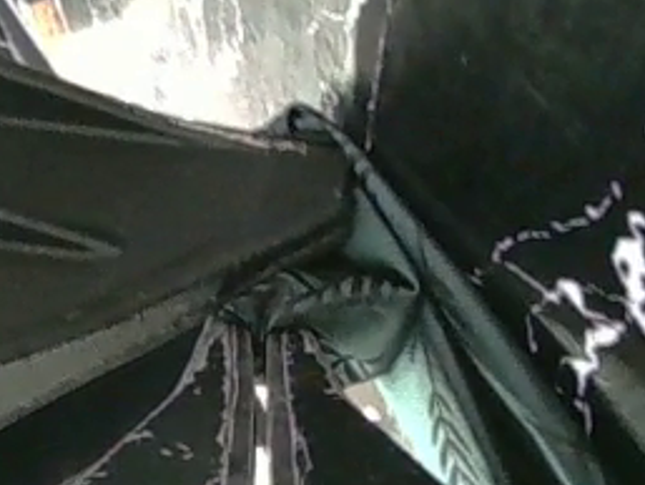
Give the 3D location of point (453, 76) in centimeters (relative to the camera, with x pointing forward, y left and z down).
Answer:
(11.0, -1.4, -1.9)

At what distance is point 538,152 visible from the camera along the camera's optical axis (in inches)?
4.02

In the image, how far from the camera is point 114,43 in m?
0.252

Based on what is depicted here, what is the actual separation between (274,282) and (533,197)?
0.048m

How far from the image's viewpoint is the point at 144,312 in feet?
0.412

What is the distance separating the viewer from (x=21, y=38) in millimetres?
394

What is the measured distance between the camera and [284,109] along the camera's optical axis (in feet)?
0.532

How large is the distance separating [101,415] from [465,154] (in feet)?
0.236

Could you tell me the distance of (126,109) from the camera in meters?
0.141

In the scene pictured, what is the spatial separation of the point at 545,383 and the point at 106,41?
17.2cm

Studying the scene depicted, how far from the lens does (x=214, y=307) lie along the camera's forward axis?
0.448 ft

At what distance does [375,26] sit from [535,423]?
0.054 meters

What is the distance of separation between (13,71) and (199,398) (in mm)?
60

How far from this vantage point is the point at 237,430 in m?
0.098

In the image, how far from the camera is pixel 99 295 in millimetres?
126

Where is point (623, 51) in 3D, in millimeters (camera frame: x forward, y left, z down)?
(84, -25, -16)

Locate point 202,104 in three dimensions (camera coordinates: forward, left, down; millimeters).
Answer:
(204, 25, -29)

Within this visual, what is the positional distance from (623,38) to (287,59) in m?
0.076
